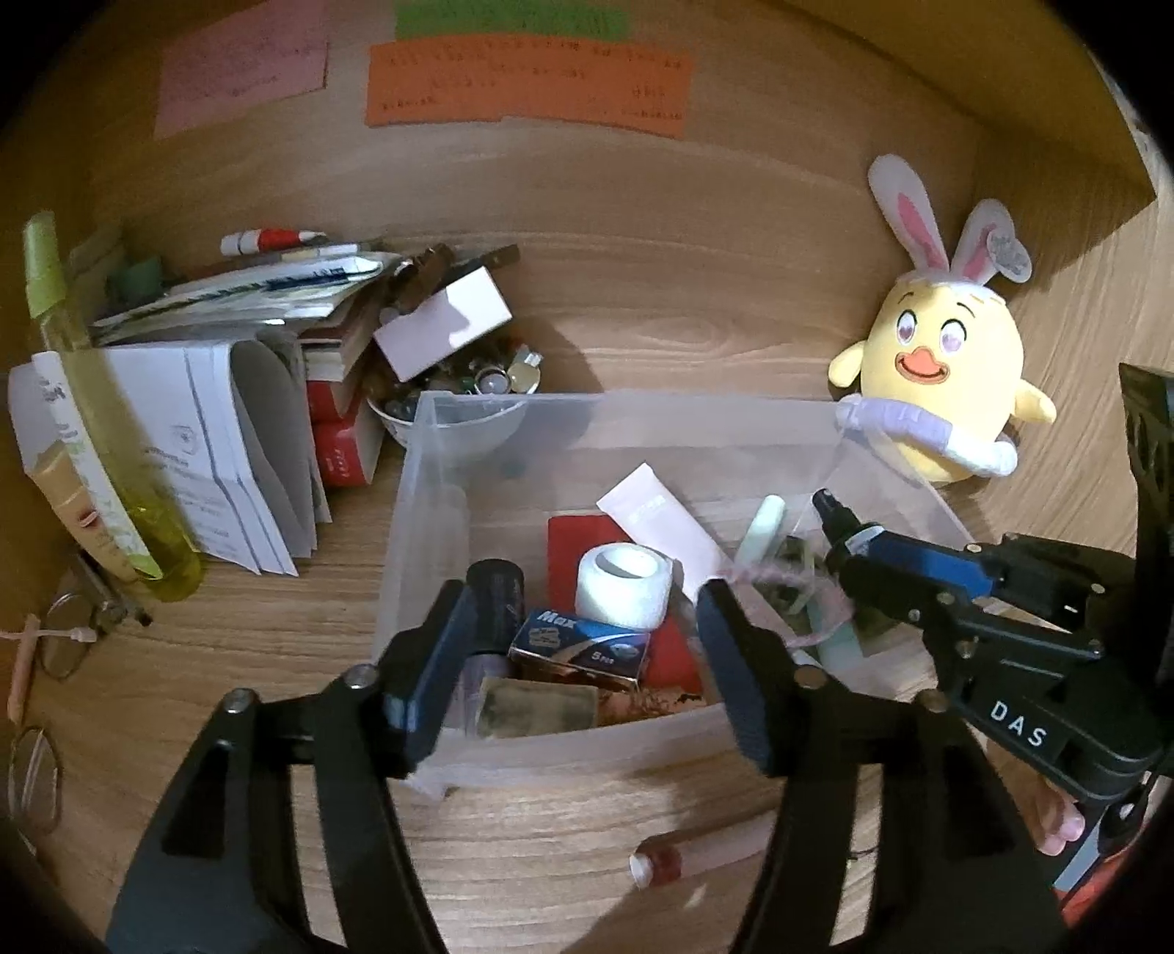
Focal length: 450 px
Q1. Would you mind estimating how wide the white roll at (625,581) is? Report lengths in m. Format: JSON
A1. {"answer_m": 0.038}

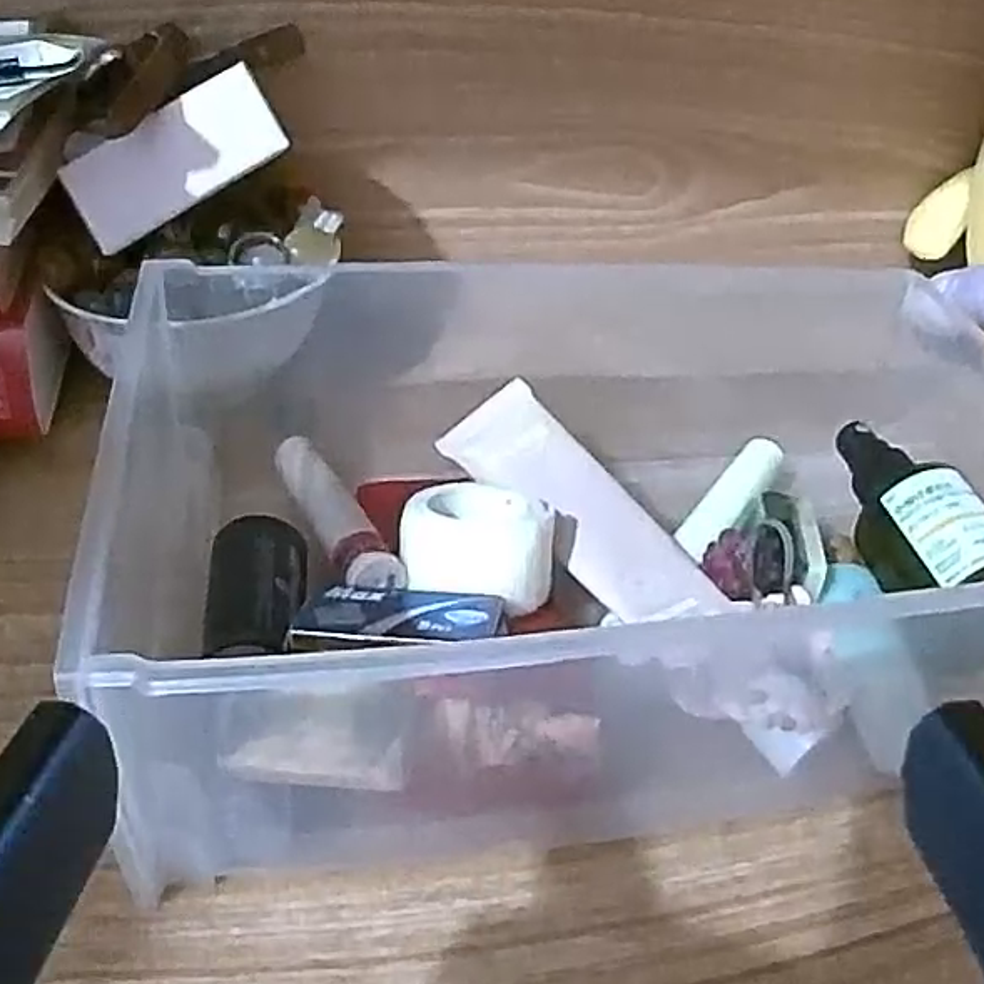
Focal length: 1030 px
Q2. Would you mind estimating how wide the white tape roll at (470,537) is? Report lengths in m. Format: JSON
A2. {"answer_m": 0.041}

